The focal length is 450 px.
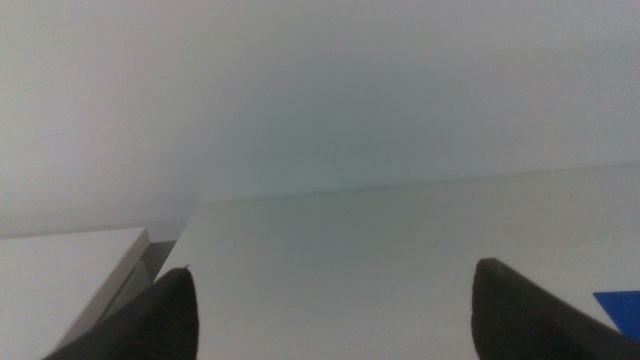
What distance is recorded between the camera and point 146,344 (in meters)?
0.091

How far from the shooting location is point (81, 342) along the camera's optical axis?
83mm

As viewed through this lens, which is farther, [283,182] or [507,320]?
[283,182]

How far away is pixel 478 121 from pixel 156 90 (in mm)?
438

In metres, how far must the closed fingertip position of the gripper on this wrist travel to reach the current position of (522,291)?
0.046

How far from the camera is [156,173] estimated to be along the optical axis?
0.659 m

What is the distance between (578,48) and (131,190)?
641 mm

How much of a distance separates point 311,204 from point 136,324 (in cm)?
54.4

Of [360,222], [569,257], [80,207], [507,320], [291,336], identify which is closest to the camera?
[507,320]

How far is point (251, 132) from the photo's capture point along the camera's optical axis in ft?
2.074

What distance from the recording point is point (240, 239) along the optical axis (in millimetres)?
563

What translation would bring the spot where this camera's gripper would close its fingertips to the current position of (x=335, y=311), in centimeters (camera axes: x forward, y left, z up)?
(29.8, -1.1, -9.0)

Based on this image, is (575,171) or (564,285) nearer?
(564,285)

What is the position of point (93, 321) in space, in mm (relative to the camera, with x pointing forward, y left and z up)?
(463, 230, -144)

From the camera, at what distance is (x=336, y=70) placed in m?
0.596

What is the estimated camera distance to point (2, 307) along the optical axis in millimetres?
473

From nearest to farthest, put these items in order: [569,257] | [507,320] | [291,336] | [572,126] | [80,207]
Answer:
[507,320] → [291,336] → [569,257] → [572,126] → [80,207]

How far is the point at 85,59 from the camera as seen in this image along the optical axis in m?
0.589

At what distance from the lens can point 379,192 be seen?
0.645 metres

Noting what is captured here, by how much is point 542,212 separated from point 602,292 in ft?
0.516

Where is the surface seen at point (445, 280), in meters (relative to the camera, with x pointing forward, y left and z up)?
(0.444, -0.123, -0.098)

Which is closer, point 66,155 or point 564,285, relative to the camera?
point 564,285

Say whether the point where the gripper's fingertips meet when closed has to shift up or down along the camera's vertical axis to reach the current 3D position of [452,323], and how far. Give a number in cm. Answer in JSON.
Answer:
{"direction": "down", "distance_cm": 9.1}

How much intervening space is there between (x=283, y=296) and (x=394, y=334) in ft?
0.388

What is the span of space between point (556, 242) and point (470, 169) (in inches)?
7.58

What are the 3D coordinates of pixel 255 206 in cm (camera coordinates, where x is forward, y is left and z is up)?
(64.5, 9.1, -3.7)

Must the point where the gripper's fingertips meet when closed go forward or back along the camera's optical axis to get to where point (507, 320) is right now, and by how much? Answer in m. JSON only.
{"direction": "back", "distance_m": 0.020}
